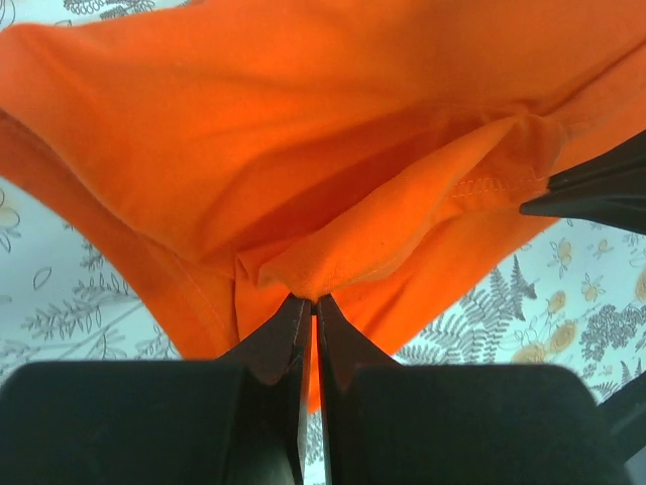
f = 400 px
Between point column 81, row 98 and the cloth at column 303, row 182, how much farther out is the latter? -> 2.2 inches
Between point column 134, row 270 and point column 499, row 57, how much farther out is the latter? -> 1.1 inches
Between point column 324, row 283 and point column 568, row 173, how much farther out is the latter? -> 1.6 inches
